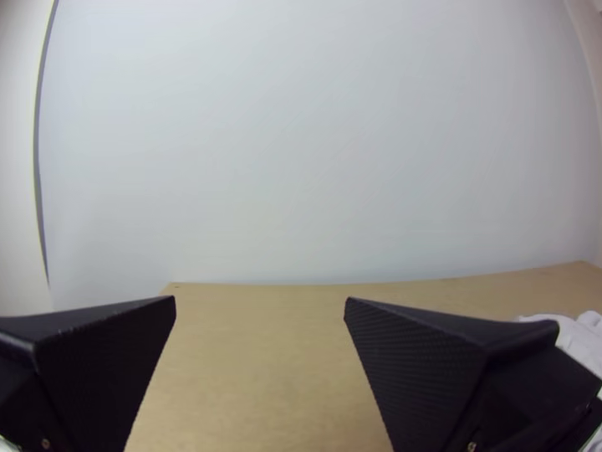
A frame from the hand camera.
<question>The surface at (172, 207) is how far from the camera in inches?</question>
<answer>The depth is 21.5 in.</answer>
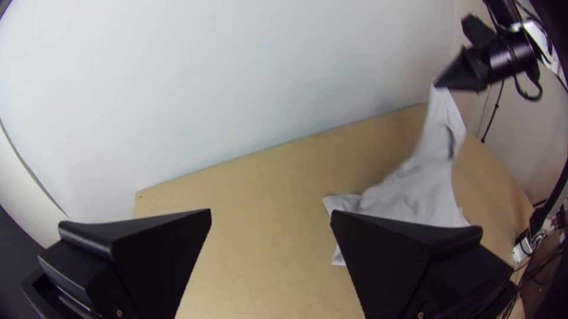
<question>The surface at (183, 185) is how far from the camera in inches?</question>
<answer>The depth is 20.9 in.</answer>
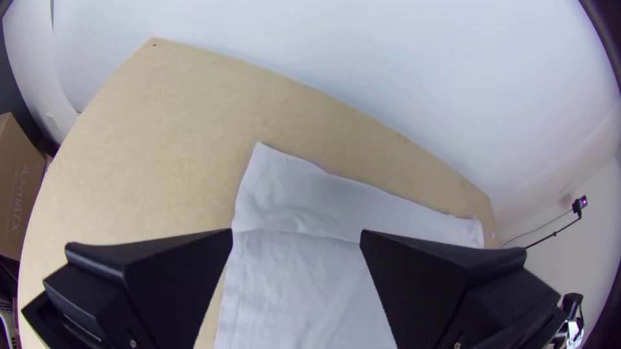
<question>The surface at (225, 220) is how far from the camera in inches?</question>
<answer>The depth is 9.5 in.</answer>
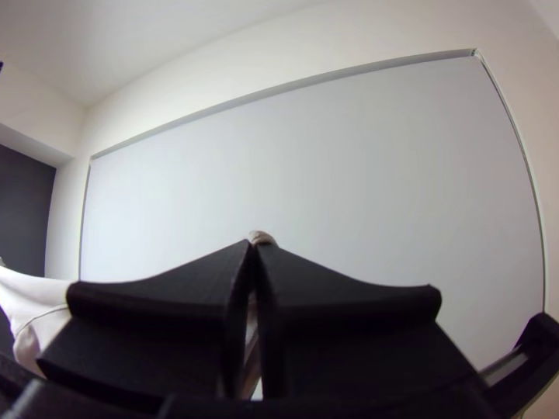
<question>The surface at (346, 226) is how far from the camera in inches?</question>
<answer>The depth is 26.7 in.</answer>
